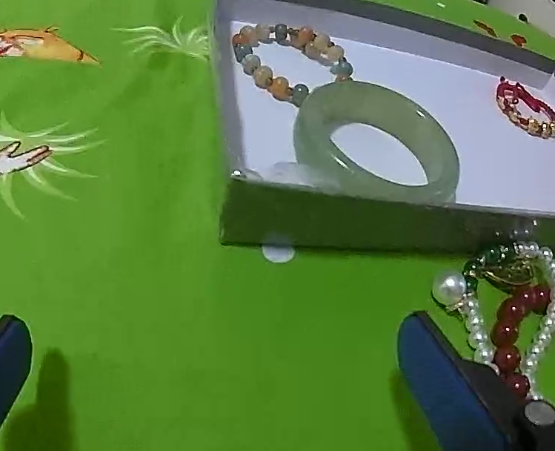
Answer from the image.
The spot at pixel (x=251, y=334) or the spot at pixel (x=318, y=15), farther from camera? Answer: spot at pixel (x=318, y=15)
What is the distance between the spot at pixel (x=8, y=23) and the spot at pixel (x=251, y=334), measured point to point (millimetres)? No need to be exact. Leave out the unit. Answer: 223
How far is the spot at pixel (x=318, y=15) to the spot at pixel (x=286, y=354) (millimetres)? No need to be exact. Leave out the unit. Answer: 216
Taking the spot at pixel (x=550, y=423) as the closer one, how much farther is the spot at pixel (x=60, y=218) (millimetres)? No need to be exact. Leave out the unit. Answer: 80
